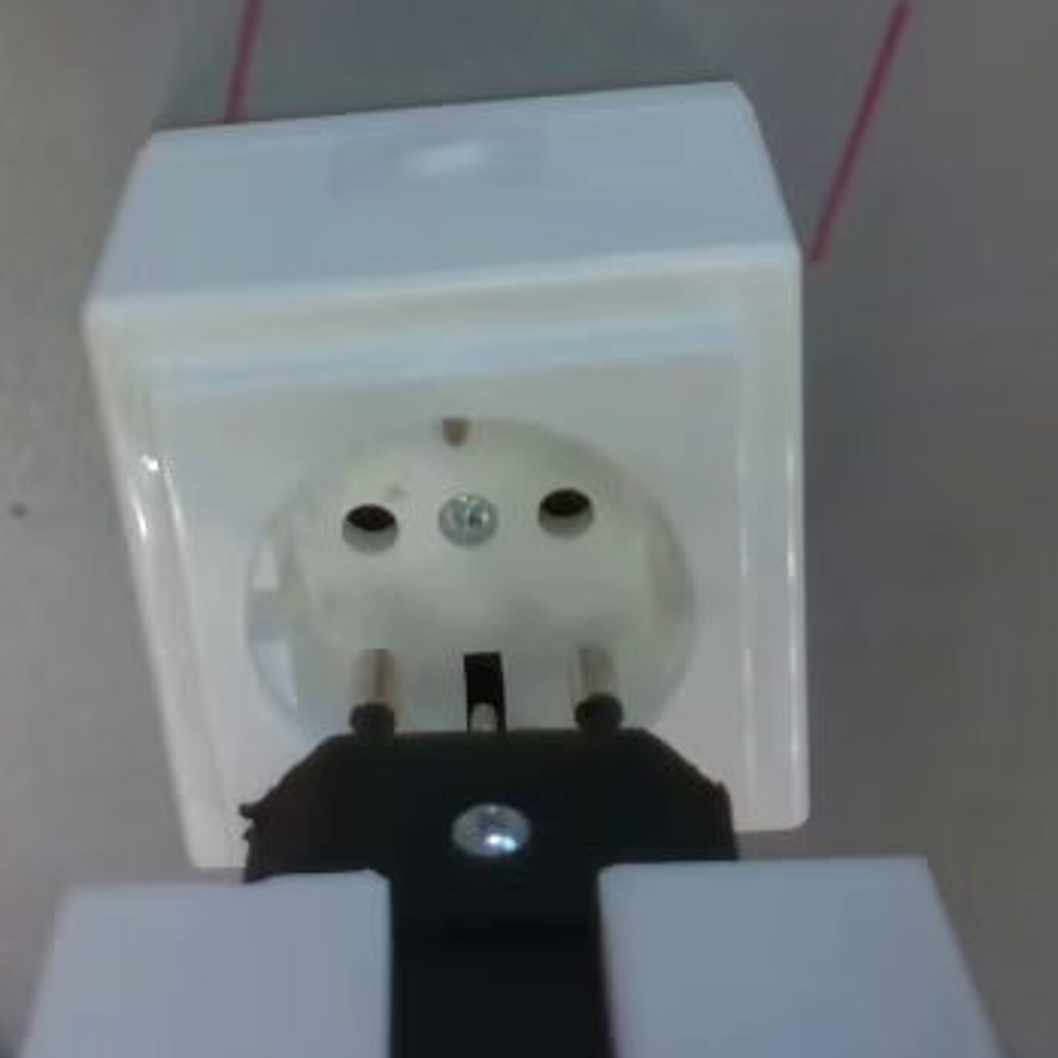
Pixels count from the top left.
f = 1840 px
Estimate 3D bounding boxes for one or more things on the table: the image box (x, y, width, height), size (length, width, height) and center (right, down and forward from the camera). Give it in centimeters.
white power socket: [88, 85, 718, 782], [5.9, 5.8, 5.1], [-0.6, -0.9, 18.4] cm

